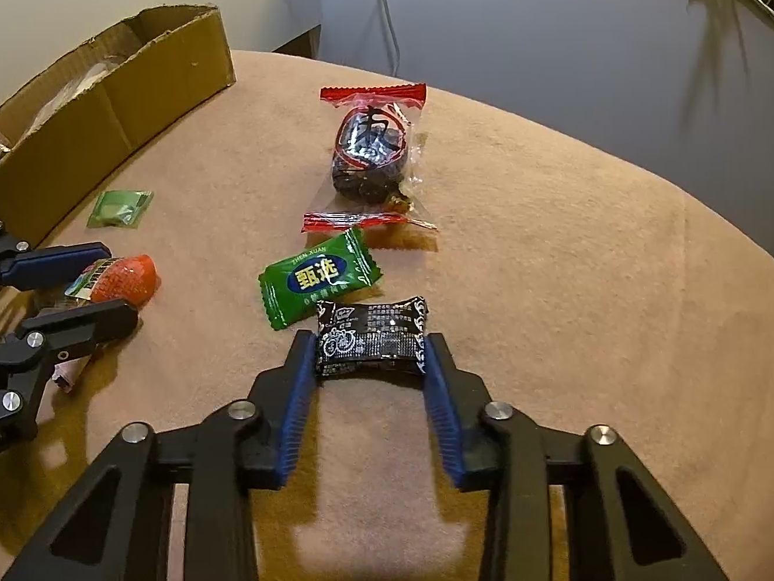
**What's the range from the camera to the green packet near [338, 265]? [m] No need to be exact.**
0.13 m

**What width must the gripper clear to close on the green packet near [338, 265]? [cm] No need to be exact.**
2 cm

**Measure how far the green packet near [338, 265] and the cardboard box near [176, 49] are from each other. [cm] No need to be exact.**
18 cm

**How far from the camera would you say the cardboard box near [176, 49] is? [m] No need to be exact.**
0.18 m

